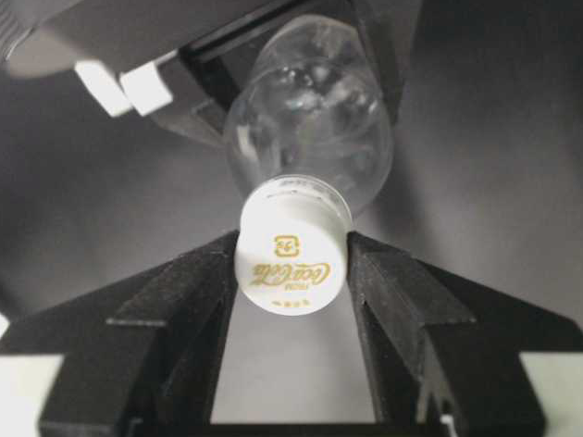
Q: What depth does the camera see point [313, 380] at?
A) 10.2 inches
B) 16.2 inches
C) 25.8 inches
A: B
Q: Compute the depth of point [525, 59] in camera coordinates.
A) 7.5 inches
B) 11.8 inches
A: B
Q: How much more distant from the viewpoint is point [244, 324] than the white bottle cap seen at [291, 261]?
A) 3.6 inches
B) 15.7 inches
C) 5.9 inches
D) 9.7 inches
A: D
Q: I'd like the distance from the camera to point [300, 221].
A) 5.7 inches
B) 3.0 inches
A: A
